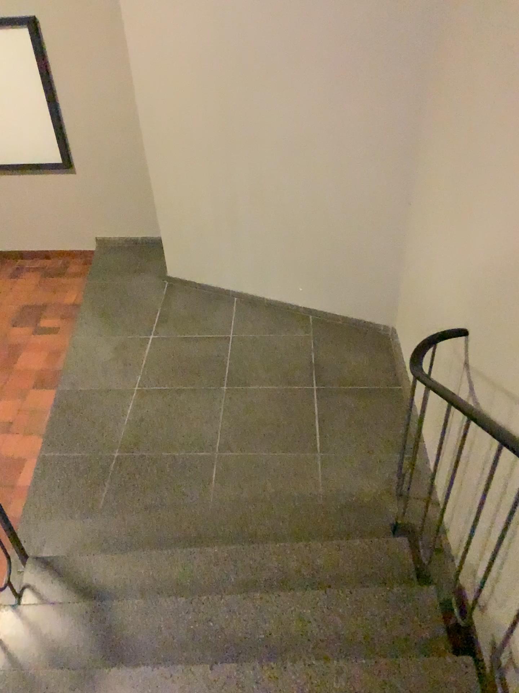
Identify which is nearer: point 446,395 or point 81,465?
point 446,395

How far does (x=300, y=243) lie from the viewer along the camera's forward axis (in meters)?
3.96

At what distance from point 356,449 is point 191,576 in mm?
1299

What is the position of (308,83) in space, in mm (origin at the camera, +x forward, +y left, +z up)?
(3293, -286, 1461)

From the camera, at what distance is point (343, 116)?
3.31m

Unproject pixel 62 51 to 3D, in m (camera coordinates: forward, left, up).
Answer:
(4.25, 1.45, 2.13)

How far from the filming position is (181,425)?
3.46 metres

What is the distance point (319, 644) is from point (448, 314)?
150cm

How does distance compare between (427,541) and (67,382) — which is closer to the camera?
(427,541)

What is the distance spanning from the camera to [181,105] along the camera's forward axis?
12.2ft

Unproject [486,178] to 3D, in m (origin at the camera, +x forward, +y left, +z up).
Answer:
(2.14, -0.85, 0.60)

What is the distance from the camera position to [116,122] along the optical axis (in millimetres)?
4570

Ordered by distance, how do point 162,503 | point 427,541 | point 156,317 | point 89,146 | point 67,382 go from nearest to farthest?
1. point 427,541
2. point 162,503
3. point 67,382
4. point 156,317
5. point 89,146

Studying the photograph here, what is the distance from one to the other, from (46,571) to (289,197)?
2.59 metres

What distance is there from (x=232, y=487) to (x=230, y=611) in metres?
1.00

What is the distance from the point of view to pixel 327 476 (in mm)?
3109

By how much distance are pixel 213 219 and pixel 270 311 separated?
79 centimetres

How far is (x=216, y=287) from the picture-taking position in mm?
4547

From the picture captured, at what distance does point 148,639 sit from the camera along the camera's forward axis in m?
1.93

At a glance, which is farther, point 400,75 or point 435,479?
point 400,75

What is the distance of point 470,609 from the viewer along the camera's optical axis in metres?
1.87

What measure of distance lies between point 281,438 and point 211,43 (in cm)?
237

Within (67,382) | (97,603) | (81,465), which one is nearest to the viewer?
(97,603)
